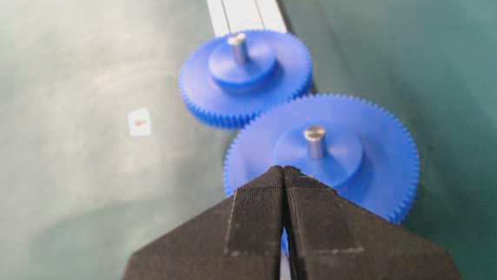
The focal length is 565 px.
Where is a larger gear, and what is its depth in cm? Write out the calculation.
Pixel: (335, 154)
Endpoints: (236, 137), (419, 167)
Size in the image = √((419 − 236)² + (167 − 137)²) = 185 px
Actual size ≈ 12.1 cm
Depth = focal length × actual size / size in the image = 565 × 12.1 / 185 = 37.0 cm
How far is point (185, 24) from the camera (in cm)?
56.1
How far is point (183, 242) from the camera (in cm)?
10.3
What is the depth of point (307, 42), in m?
0.511
